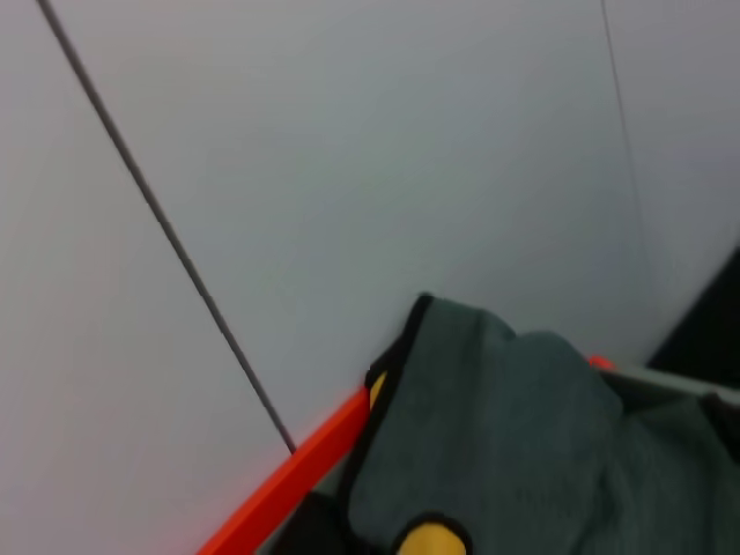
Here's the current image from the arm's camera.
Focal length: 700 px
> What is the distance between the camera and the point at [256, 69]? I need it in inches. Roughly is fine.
13 in
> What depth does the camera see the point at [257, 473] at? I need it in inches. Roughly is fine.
15 in
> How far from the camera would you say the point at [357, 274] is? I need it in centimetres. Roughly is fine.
40 cm
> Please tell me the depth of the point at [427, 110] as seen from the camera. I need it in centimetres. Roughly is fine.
41 cm
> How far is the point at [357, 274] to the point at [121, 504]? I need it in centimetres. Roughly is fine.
17 cm
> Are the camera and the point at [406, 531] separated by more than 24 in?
no
